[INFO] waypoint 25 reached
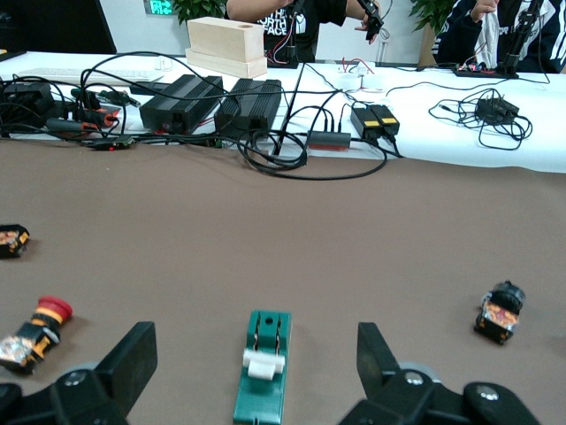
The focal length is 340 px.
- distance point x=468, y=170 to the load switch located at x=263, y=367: 57.0 cm
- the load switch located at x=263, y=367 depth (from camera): 30.8 cm
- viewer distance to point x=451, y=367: 36.5 cm
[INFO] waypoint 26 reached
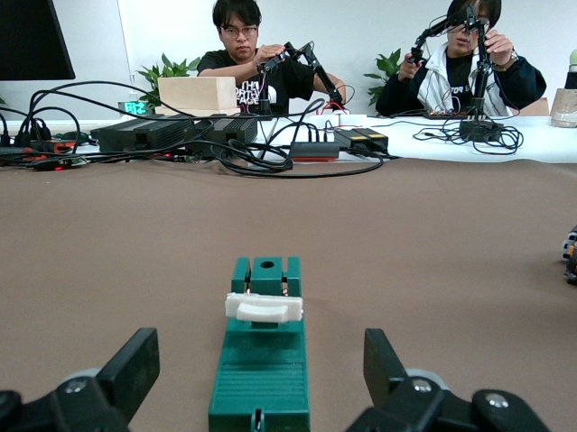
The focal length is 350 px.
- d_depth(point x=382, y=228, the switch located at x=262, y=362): 21.0 cm
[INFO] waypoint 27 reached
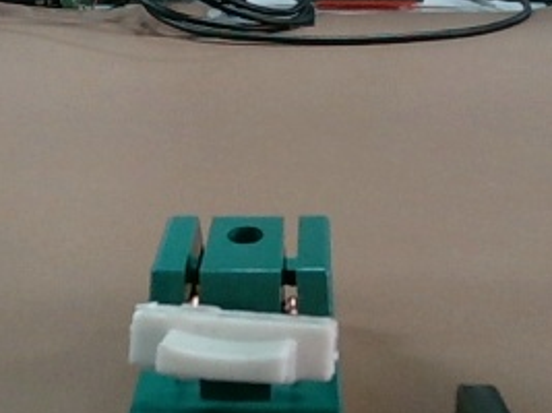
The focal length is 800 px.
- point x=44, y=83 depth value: 45.5 cm
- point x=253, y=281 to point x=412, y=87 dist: 28.4 cm
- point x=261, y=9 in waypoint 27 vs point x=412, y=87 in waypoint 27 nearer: point x=412, y=87 in waypoint 27
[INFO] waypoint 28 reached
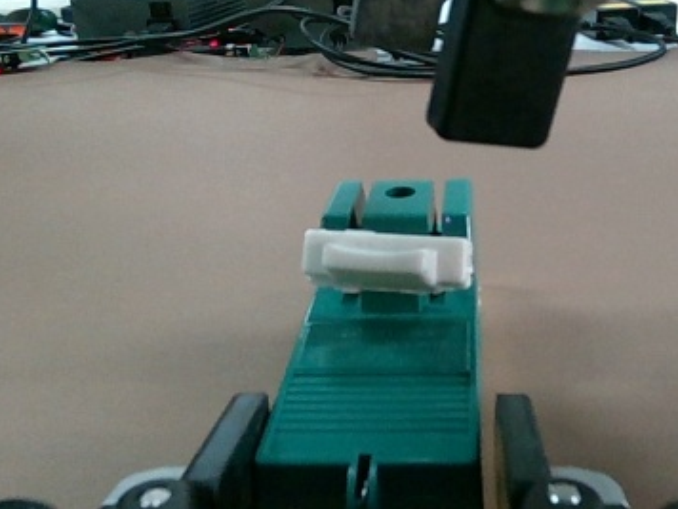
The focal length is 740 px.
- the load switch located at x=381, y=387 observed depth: 16.1 cm
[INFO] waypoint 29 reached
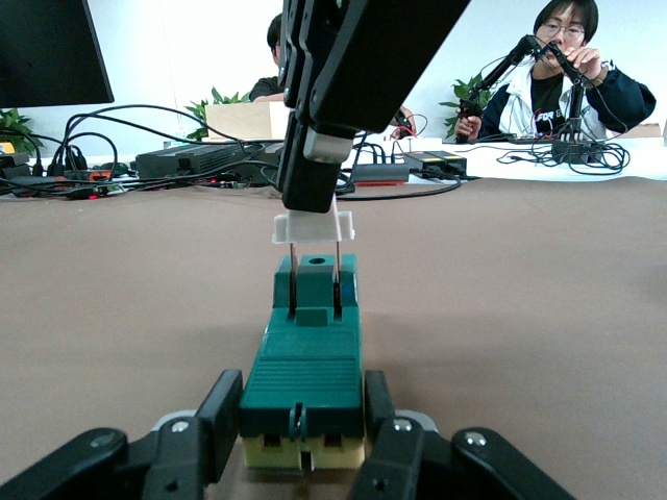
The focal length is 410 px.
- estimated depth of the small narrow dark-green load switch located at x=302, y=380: 15.0 cm
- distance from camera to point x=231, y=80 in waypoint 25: 110.4 cm
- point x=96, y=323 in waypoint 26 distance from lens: 24.3 cm
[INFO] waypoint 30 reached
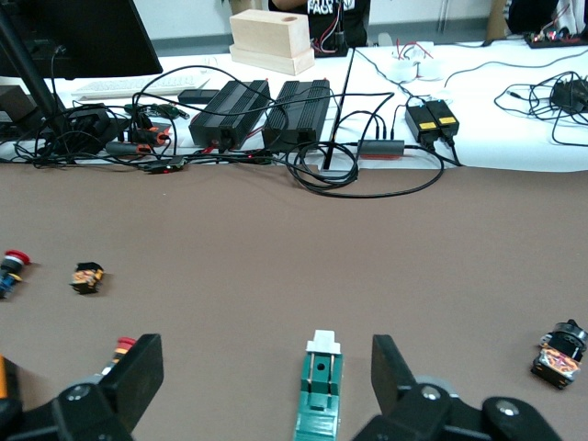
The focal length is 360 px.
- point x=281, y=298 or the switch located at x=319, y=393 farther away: point x=281, y=298
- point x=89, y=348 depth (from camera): 49.4 cm
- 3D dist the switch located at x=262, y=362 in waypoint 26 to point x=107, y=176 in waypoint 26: 51.8 cm
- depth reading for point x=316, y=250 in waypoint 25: 50.2 cm
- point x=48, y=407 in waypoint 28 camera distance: 22.3 cm
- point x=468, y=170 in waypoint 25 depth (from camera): 66.9 cm
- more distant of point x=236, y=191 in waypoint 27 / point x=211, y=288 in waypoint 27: point x=236, y=191 in waypoint 27
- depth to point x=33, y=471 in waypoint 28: 19.9 cm
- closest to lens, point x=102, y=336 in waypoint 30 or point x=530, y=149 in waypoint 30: point x=102, y=336 in waypoint 30
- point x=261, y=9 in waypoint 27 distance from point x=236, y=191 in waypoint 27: 25.2 cm
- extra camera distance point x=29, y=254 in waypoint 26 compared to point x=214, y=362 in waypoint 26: 12.5 cm
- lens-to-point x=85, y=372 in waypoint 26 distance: 19.5 cm
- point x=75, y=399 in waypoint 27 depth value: 21.6 cm
